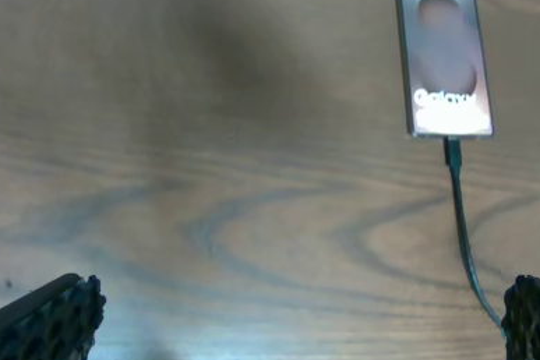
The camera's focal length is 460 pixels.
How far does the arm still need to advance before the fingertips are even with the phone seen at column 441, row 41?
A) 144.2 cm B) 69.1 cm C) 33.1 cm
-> C) 33.1 cm
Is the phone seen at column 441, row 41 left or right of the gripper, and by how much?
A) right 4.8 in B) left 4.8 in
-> A) right 4.8 in
